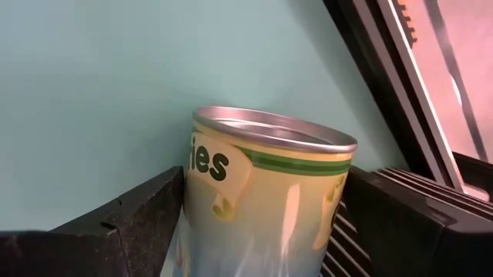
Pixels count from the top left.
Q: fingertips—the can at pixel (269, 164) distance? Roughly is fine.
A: 4 cm.
